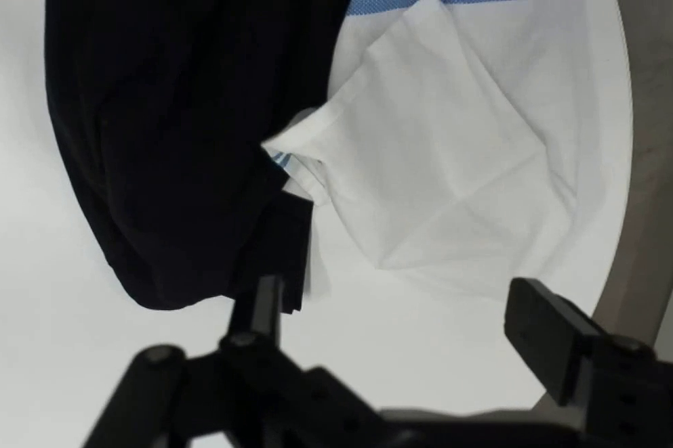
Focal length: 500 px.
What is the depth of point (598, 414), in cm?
9.0
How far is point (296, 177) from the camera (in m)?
0.416
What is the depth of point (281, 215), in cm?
42.3
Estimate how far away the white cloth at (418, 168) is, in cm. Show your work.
Real size ≈ 16.8 cm
Endpoints: (349, 233), (501, 91)
Size in the image = √((501 − 349)² + (233 − 91)²) = 208 px
Distance = focal length × real size / size in the image = 500 × 16.8 / 208 = 40.4 cm
